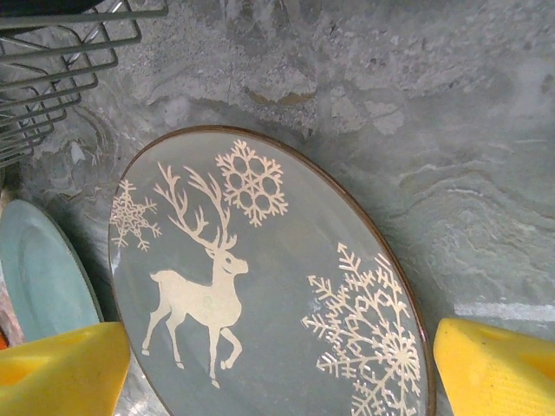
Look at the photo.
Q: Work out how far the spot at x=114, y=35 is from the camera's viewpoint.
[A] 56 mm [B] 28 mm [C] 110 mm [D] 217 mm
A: [D]
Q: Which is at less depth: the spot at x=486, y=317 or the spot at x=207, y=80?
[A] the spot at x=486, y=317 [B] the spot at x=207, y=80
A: [A]
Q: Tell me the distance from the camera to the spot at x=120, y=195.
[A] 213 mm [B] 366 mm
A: [A]
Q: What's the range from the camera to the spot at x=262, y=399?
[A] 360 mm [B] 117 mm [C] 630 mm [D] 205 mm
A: [D]
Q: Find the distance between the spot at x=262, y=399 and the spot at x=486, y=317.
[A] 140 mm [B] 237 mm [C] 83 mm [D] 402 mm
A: [A]
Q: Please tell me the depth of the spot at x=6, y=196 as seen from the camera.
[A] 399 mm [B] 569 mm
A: [A]
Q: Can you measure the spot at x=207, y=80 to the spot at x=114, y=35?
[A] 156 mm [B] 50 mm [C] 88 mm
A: [C]
